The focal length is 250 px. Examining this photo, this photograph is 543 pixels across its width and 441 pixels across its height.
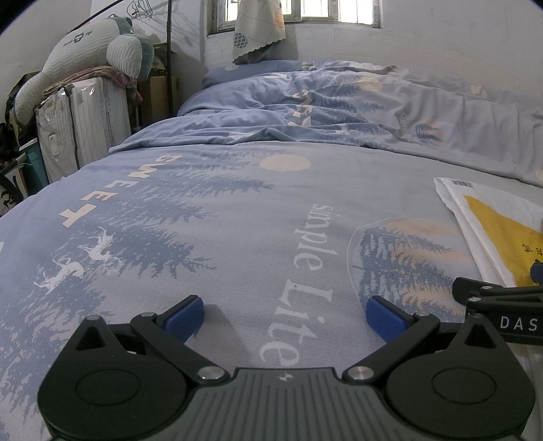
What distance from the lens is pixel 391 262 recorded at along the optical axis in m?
0.176

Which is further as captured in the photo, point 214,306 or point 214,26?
point 214,26

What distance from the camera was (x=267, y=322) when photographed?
0.136 meters

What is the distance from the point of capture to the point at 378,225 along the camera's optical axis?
0.717ft

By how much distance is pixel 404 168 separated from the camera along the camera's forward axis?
1.219 ft

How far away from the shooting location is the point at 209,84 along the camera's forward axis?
101.2 centimetres

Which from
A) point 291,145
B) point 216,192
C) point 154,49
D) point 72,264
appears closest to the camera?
point 72,264

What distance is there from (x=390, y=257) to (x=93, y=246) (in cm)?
26.3

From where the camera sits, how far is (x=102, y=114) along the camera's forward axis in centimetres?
70.6

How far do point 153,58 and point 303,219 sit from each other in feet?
3.274

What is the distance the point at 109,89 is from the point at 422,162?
1096 millimetres

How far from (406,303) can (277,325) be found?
0.083 meters

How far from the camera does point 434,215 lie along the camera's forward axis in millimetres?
239

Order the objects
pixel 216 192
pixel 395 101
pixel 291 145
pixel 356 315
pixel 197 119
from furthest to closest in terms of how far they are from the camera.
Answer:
pixel 197 119 → pixel 395 101 → pixel 291 145 → pixel 216 192 → pixel 356 315

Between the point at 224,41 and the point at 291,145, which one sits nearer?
the point at 291,145

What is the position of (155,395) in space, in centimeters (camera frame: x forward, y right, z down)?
(4.6, -3.1, 3.7)

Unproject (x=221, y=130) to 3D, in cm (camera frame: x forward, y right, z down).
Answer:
(61.2, -16.8, -28.2)

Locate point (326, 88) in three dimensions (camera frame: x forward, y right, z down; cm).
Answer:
(69.7, 13.0, -47.4)

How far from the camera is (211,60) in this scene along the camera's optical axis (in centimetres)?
107.7

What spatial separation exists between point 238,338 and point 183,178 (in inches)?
11.20

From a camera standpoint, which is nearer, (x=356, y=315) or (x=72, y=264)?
(x=356, y=315)

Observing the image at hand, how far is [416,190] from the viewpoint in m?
0.297

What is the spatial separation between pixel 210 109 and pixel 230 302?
86.1 centimetres
